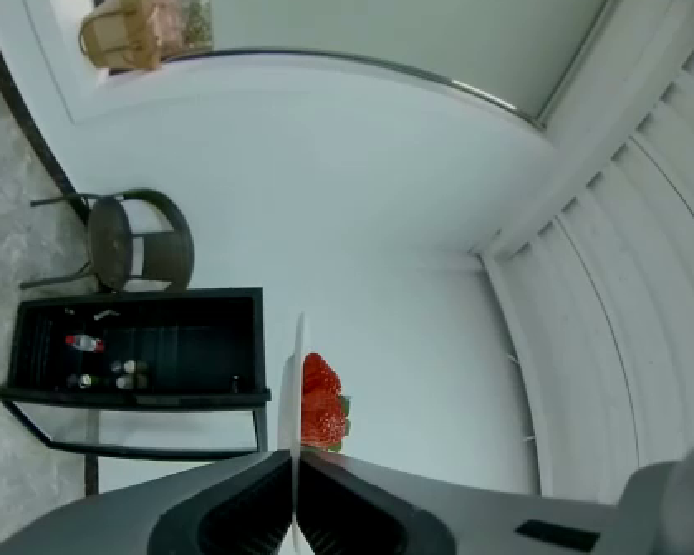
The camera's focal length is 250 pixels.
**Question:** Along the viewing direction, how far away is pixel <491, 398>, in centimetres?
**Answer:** approximately 145.4 centimetres

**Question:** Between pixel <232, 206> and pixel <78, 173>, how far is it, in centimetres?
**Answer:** approximately 75.9 centimetres

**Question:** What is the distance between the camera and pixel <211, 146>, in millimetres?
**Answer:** approximately 903 millimetres

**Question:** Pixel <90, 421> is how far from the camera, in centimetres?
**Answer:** approximately 69.2 centimetres

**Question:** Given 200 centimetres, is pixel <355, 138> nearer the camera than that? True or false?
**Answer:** true

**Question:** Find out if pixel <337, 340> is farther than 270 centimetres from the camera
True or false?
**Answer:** false

